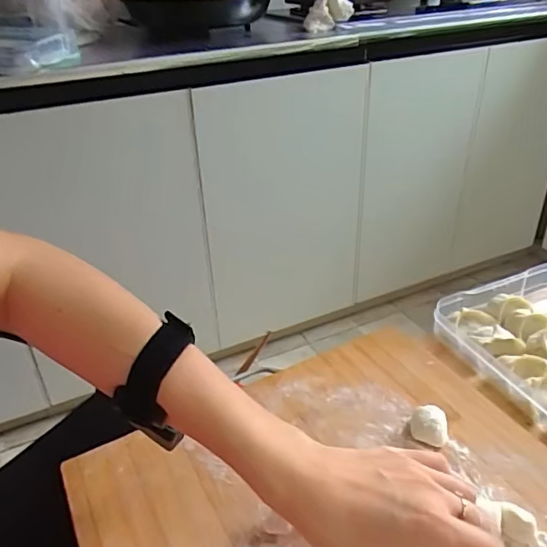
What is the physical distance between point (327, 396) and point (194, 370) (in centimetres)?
19.3

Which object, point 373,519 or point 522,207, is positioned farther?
point 522,207

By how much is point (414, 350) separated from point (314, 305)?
1516 mm

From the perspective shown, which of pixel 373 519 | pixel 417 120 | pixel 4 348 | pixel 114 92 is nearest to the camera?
pixel 373 519

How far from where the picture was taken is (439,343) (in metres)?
0.544

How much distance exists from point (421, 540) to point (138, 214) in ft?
2.976

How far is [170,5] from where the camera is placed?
114.5 centimetres

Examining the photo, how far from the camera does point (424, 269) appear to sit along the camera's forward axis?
6.181ft

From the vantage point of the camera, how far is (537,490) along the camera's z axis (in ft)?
1.264

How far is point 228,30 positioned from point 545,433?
1095 millimetres

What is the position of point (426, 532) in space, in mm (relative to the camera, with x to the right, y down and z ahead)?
(82, 139, 281)

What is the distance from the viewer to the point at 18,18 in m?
1.023

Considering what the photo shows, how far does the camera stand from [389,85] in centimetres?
125.8

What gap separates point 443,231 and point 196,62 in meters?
1.104

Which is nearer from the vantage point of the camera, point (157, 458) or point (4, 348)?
point (157, 458)

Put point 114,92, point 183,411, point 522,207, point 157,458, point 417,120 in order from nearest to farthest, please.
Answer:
point 183,411 < point 157,458 < point 114,92 < point 417,120 < point 522,207

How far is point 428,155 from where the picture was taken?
155.3 centimetres

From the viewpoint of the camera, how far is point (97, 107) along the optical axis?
3.292 ft

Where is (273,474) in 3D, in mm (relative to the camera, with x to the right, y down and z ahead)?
(0, 113, 295)

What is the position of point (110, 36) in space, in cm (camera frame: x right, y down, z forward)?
(-38.0, -55.4, 122.3)

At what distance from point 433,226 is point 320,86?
2.543 ft

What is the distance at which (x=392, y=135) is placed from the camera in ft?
4.818
